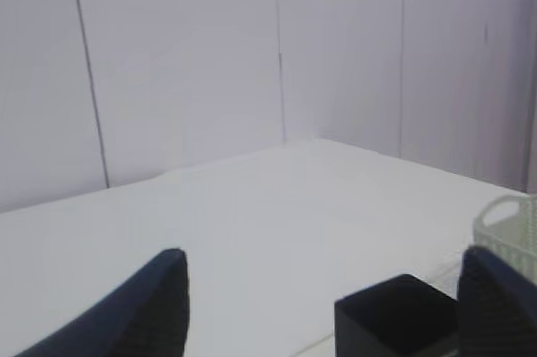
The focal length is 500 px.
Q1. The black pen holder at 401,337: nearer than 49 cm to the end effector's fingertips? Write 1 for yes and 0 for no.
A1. 1

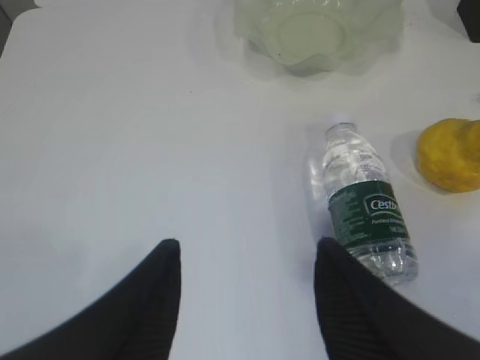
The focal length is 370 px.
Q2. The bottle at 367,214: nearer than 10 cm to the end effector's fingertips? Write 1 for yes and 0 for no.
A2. 0

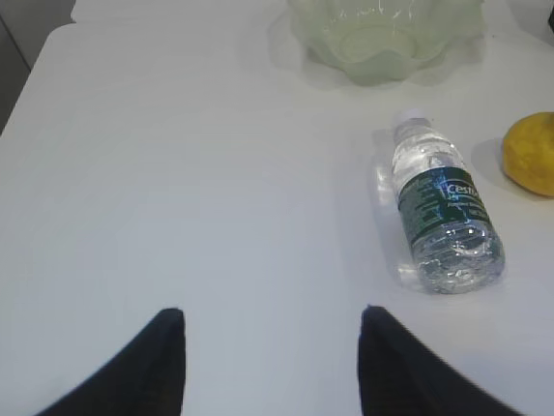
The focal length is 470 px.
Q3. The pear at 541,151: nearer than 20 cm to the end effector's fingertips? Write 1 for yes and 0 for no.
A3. 0

